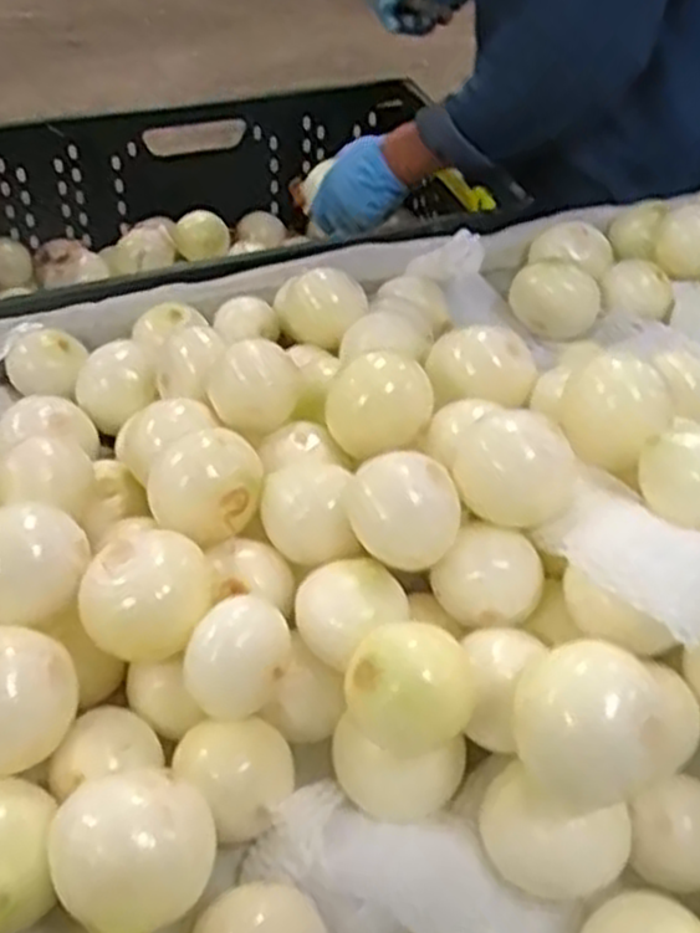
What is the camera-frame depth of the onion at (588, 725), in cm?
51.0
